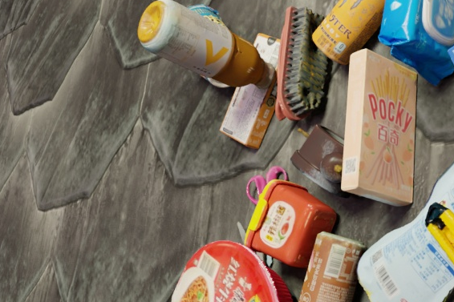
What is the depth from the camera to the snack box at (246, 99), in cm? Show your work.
Opposite edges: (278, 39), (237, 142)
Physical size across the line of sight ≈ 15.6 cm
Size in the image = √((278 - 237)² + (142 - 39)²) = 111 px
Focal length ≈ 740 px
Depth = focal length · physical size / size in the image = 740 · 15.6 / 111 = 104.0 cm
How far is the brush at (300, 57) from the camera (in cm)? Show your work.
Opposite edges: (307, 8), (296, 120)
Physical size across the line of sight ≈ 14.6 cm
Size in the image = √((307 - 296)² + (120 - 8)²) = 113 px
Depth = focal length · physical size / size in the image = 740 · 14.6 / 113 = 95.6 cm
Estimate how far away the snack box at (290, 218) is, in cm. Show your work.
Opposite edges: (259, 195), (331, 231)
Physical size across the line of sight ≈ 9.6 cm
Size in the image = √((331 - 259)² + (231 - 195)²) = 80 px
Depth = focal length · physical size / size in the image = 740 · 9.6 / 80 = 88.8 cm
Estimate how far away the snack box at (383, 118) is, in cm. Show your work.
Opposite edges: (384, 56), (375, 200)
Physical size across the line of sight ≈ 15.7 cm
Size in the image = √((384 - 375)² + (200 - 56)²) = 144 px
Depth = focal length · physical size / size in the image = 740 · 15.7 / 144 = 80.7 cm
